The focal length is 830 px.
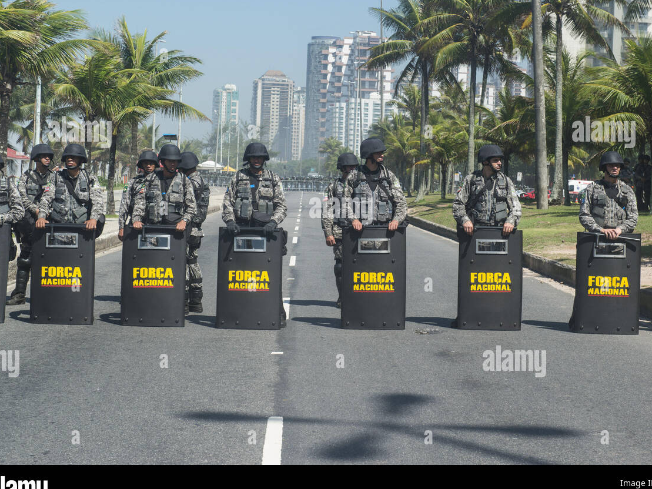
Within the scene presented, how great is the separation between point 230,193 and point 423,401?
419cm

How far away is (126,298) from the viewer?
924 cm

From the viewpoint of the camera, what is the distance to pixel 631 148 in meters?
32.2

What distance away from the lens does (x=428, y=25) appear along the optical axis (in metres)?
40.1

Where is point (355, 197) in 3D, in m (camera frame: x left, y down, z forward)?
(-0.35, -0.55, 9.62)

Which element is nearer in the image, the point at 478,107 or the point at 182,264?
the point at 182,264

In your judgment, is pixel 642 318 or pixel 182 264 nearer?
pixel 182 264

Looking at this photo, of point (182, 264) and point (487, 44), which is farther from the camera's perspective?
point (487, 44)

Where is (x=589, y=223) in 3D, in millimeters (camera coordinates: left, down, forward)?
(-2987, -237, 9360)

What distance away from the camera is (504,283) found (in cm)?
925

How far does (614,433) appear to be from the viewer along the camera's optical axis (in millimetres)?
5503

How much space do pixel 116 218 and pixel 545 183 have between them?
15567 millimetres

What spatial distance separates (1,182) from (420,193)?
153ft

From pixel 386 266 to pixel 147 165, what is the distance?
12.0 feet

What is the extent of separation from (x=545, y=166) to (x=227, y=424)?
26.4 m

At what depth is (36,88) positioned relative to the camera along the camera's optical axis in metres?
31.4

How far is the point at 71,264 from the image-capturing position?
914cm

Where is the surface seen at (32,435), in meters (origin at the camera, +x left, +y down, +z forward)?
(1.84, 1.20, 5.26)

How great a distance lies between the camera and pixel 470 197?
31.4 ft

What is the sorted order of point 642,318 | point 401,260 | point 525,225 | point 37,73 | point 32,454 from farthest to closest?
point 525,225 → point 37,73 → point 642,318 → point 401,260 → point 32,454

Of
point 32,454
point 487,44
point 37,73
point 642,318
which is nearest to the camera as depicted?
point 32,454

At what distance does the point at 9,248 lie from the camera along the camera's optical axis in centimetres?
961

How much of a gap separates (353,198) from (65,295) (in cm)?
340
